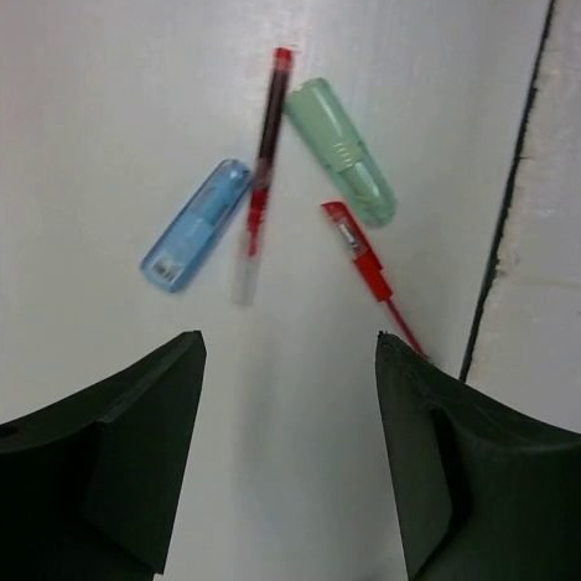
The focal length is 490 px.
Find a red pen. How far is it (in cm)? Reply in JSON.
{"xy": [284, 60], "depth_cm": 25.7}
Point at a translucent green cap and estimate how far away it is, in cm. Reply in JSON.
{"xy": [315, 110], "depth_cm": 26.0}
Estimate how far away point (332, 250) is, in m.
0.282
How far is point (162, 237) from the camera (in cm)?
27.4
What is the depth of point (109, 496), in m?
0.083
